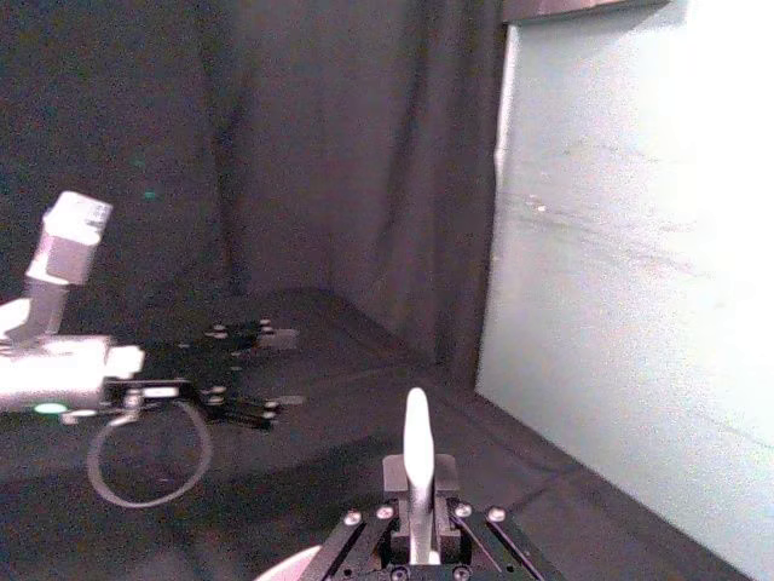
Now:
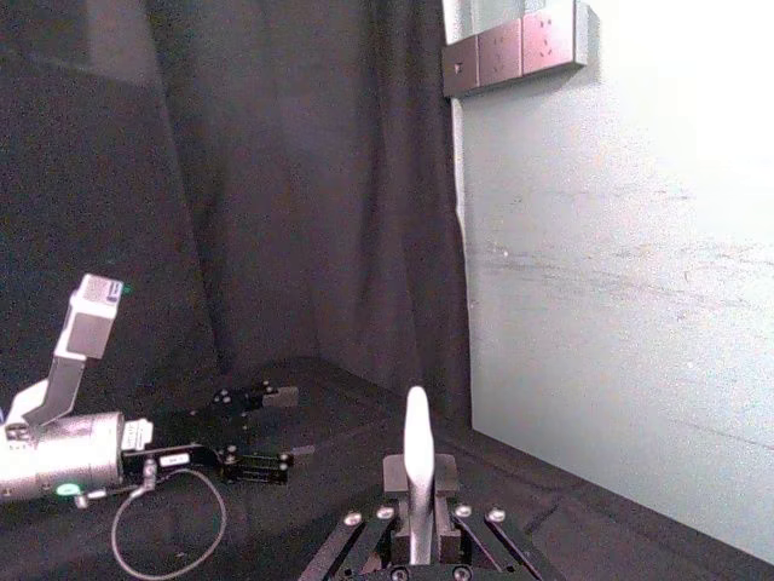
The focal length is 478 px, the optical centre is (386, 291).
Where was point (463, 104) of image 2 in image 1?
[522, 33]
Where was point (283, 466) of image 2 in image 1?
[269, 414]
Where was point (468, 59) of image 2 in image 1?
out of view
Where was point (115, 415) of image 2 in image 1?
[100, 340]
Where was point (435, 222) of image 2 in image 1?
[472, 164]
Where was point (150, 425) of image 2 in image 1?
[140, 353]
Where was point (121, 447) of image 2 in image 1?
[105, 373]
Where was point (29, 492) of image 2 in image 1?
[11, 406]
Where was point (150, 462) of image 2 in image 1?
[134, 392]
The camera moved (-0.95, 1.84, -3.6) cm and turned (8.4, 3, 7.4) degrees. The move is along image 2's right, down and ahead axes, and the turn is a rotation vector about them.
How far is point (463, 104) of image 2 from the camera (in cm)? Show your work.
Match in image 1: (522, 33)
Lens distortion: small
With the camera's turn undone = (522, 33) rotated by (-8.4, -3, -7.4) degrees = (460, 107)
Disparity in x = 460 - 463 = -3 px, too small to triangulate
Depth by eye ≈ 84.1 cm
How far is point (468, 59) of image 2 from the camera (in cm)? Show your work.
Match in image 1: out of view, so can't triangulate
Depth by eye ≈ 75.9 cm
